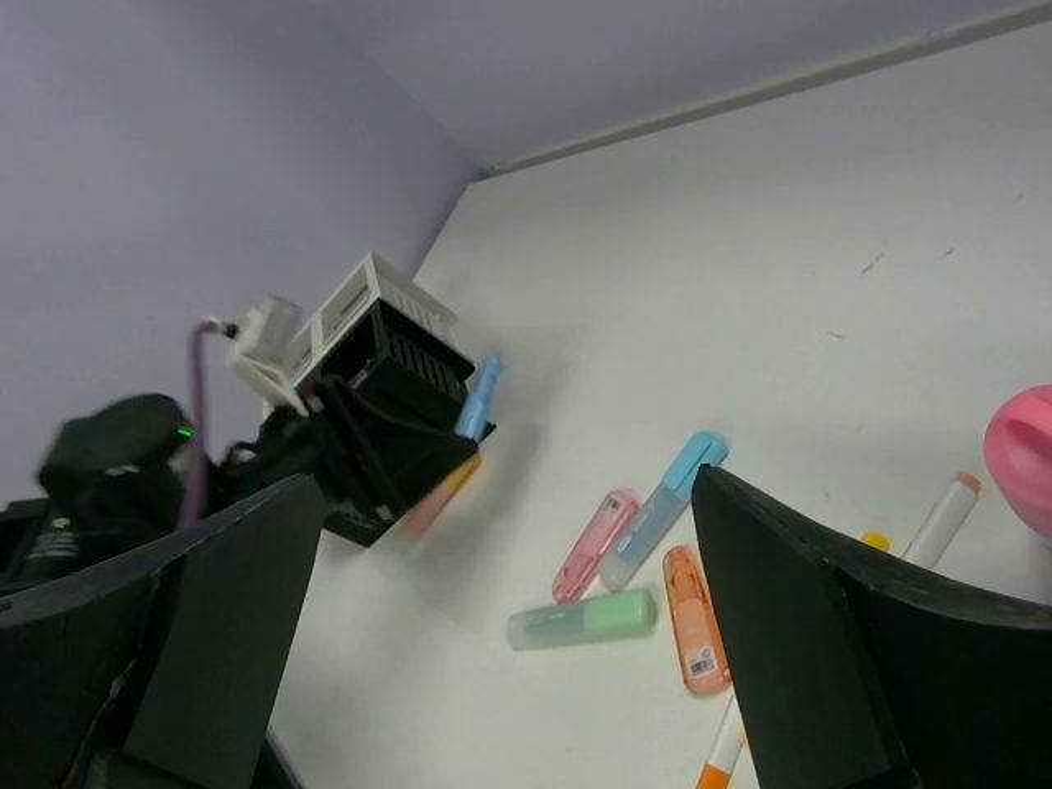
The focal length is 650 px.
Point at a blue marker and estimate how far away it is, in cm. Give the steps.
Pixel: (707, 451)
Opposite edges: (603, 582), (717, 436)
Apparent size = √((717 − 603)² + (582 − 436)²) = 185 px
Physical size ≈ 11.9 cm
Distance from the camera = focal length × physical size ÷ apparent size = 650 × 11.9 ÷ 185 = 41.8 cm
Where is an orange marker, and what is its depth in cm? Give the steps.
Pixel: (699, 645)
Opposite edges: (674, 548), (710, 691)
Apparent size = √((710 − 674)² + (691 − 548)²) = 147 px
Physical size ≈ 8.3 cm
Distance from the camera = focal length × physical size ÷ apparent size = 650 × 8.3 ÷ 147 = 36.7 cm
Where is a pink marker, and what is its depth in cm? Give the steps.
Pixel: (618, 508)
Opposite edges: (558, 600), (630, 491)
Apparent size = √((630 − 558)² + (600 − 491)²) = 131 px
Physical size ≈ 8.8 cm
Distance from the camera = focal length × physical size ÷ apparent size = 650 × 8.8 ÷ 131 = 43.7 cm
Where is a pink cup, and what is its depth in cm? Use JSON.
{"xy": [1016, 447], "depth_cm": 19.3}
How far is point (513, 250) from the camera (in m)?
0.753
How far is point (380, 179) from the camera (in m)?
0.888
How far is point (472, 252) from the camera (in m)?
0.827
